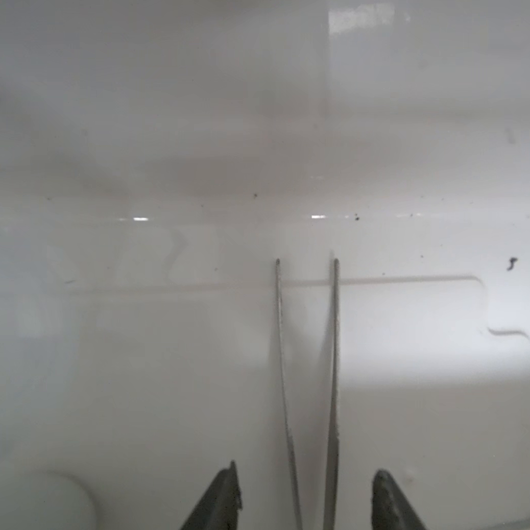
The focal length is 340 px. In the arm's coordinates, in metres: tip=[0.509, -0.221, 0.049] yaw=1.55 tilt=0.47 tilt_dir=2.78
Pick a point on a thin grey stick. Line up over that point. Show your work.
Thin grey stick: pixel (292, 460)
Spot straight below the gripper: (290, 452)
Offset right in the picture ≈ 0.001 m
Offset up in the picture ≈ -0.003 m
Picture right, in the arm's axes = (cos(yaw), sin(yaw)) = (cos(1.55), sin(1.55)) = (0.021, 1.000)
Picture up, in the arm's axes = (-sin(yaw), cos(yaw)) = (-1.000, 0.021)
Move = offset right × picture right + offset up × picture up = 0.001 × (0.021, 1.000) + (-0.003) × (-1.000, 0.021) = (0.003, 0.001) m
Goal = tip + move = (0.509, -0.221) + (0.003, 0.001) = (0.512, -0.220) m
Length of the move = √(0.003² + 0.001²) = 0.003 m
Lined up already (within 0.02 m)? 0.003 < 0.02, so yes
